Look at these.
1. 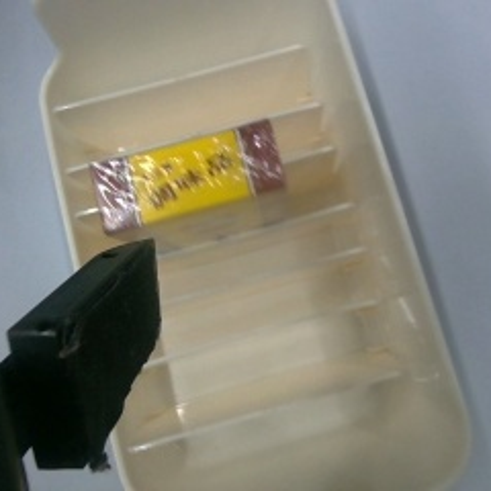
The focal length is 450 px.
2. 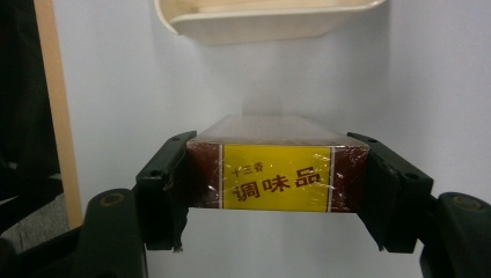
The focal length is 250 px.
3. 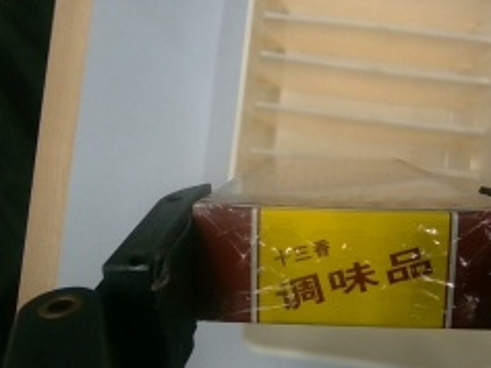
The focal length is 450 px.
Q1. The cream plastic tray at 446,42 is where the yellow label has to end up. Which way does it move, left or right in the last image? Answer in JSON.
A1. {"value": "right"}

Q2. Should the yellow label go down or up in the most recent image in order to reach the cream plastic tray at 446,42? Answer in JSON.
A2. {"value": "up"}

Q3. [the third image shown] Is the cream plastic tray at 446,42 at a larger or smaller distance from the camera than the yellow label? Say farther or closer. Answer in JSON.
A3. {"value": "farther"}

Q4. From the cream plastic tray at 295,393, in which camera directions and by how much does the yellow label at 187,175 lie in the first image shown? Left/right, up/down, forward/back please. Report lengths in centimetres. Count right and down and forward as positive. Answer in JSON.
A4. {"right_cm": -3.5, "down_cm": -10.4, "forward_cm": -10.9}

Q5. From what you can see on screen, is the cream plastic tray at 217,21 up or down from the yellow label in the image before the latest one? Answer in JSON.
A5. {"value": "up"}

